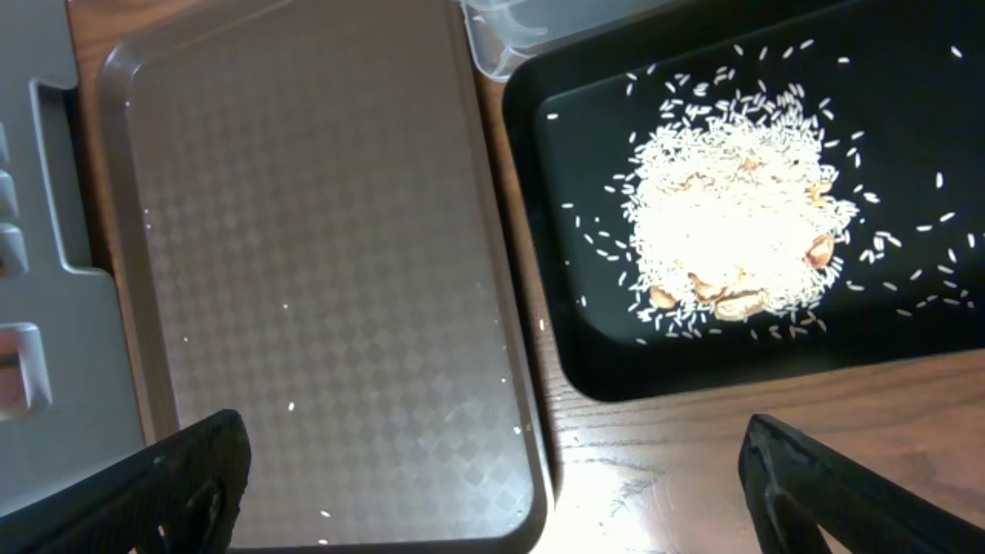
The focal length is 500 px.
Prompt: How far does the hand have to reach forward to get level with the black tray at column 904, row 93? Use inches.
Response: 7.6

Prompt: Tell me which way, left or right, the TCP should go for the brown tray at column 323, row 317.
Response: left

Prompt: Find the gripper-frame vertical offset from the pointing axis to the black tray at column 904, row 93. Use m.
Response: up: 0.051

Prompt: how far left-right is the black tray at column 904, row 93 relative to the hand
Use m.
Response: right: 0.208

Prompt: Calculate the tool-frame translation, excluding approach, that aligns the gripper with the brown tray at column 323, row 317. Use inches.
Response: left: 4.5, down: 3.9

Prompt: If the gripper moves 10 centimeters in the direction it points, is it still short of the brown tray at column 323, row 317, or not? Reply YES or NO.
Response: YES

